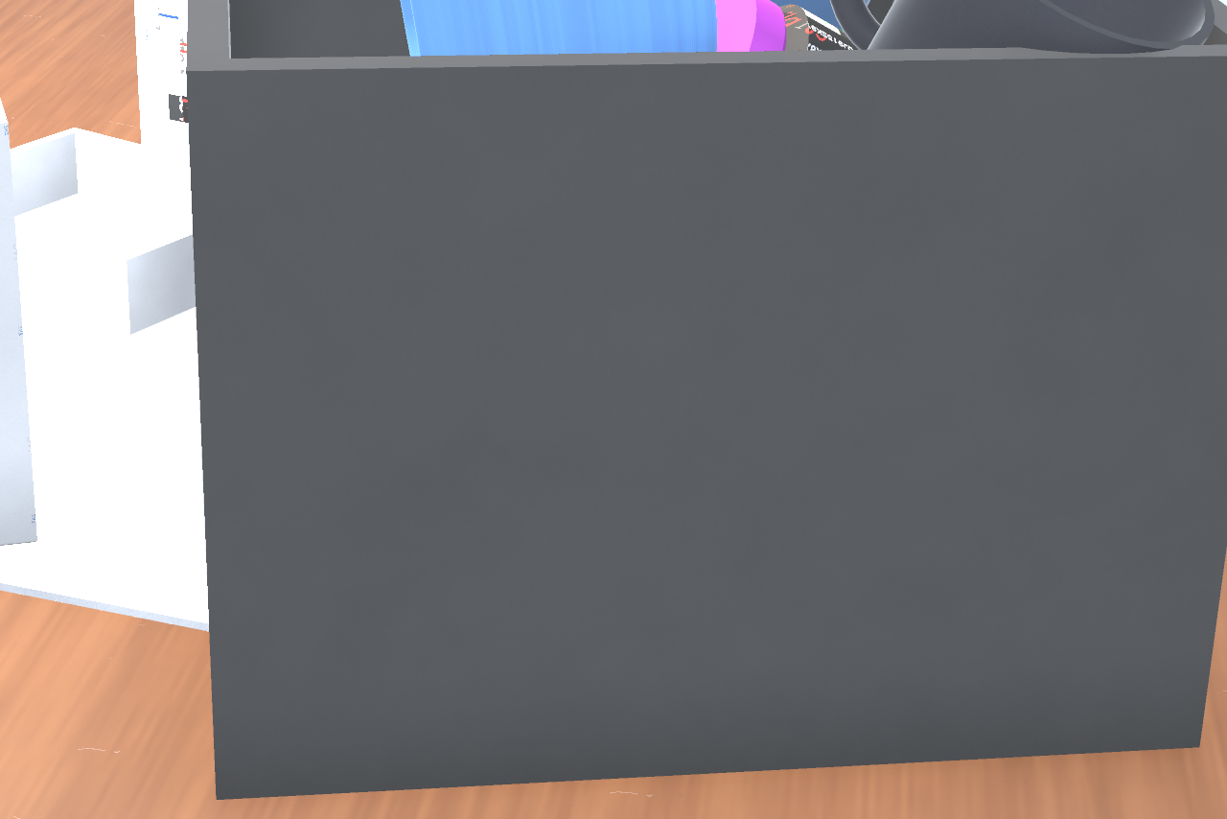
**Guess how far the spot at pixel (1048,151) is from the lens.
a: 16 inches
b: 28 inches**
b

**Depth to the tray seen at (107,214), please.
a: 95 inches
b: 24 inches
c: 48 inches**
c

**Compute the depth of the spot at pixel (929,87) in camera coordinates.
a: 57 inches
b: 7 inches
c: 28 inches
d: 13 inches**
c

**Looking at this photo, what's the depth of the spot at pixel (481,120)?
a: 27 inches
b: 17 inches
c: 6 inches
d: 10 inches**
a

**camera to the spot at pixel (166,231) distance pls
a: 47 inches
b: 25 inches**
a

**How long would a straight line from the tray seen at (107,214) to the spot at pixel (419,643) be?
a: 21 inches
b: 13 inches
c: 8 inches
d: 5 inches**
a

